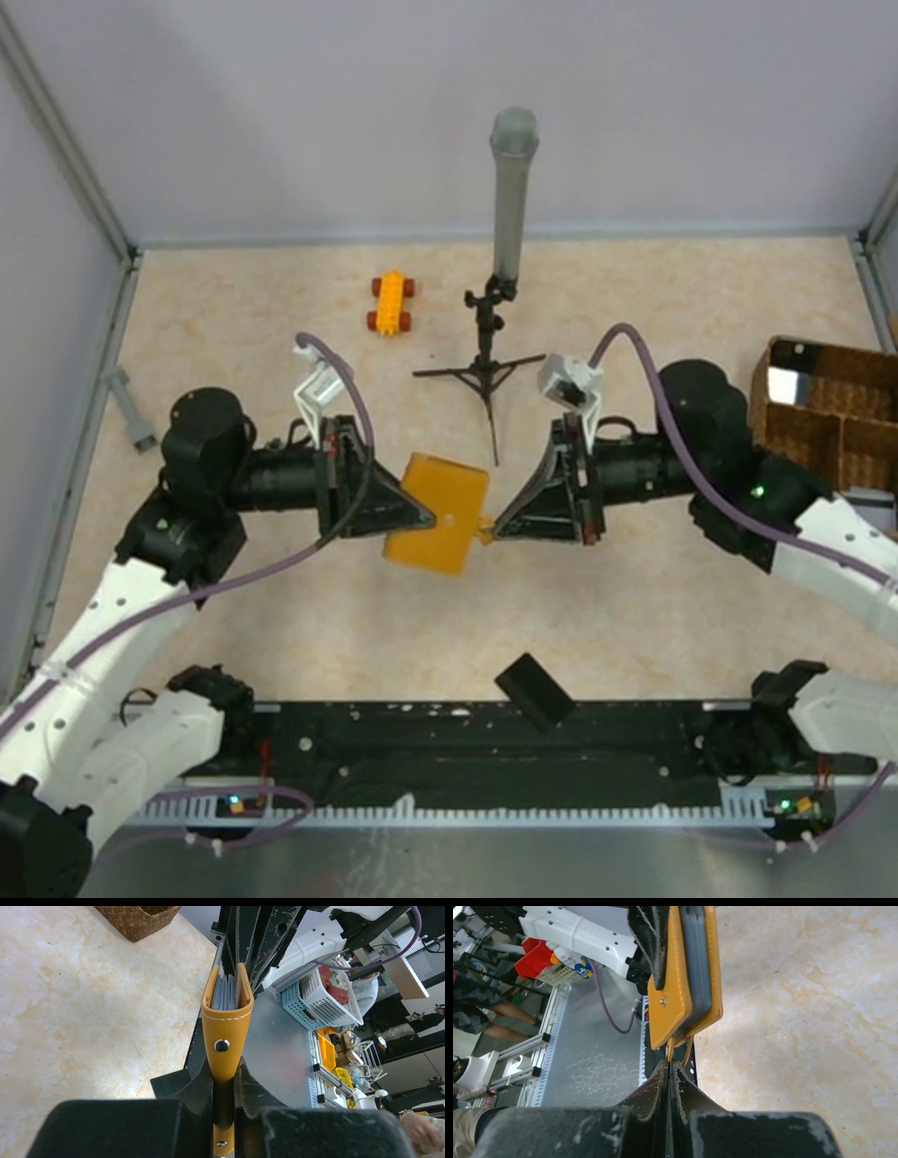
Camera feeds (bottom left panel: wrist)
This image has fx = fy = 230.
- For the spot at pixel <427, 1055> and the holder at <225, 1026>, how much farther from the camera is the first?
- 356.5 centimetres.
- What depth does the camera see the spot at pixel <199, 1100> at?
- 8.0 centimetres.
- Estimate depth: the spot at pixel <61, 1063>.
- 31.8 centimetres.
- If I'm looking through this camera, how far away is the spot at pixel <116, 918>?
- 47.2 centimetres.
